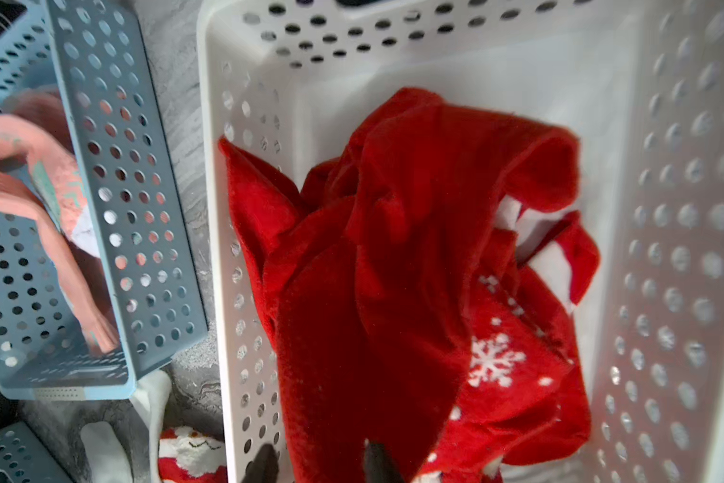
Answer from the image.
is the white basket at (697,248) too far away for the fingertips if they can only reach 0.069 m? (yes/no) Yes.
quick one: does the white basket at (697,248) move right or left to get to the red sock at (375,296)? Left.
